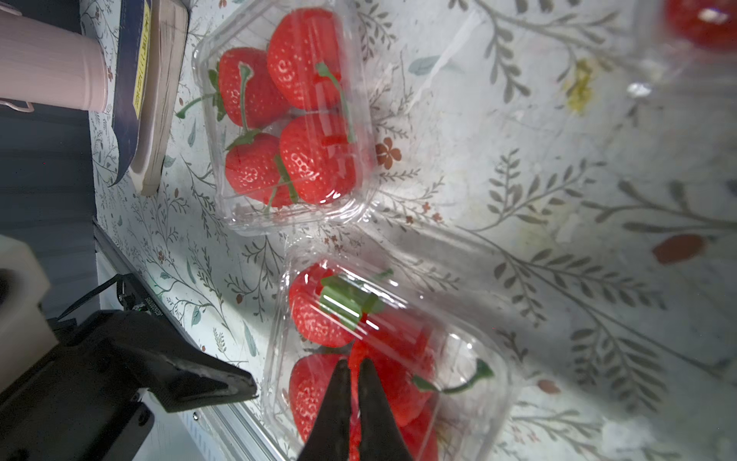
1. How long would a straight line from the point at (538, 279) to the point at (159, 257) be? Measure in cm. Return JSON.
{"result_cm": 38.2}
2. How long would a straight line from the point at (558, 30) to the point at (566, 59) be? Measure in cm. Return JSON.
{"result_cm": 1.0}
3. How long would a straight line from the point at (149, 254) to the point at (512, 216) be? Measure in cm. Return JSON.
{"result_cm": 40.8}
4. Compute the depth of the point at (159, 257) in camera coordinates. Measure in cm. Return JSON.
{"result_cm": 31.8}
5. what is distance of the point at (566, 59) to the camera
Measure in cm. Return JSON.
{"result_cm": 8.6}
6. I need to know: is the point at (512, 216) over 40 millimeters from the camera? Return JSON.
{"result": true}
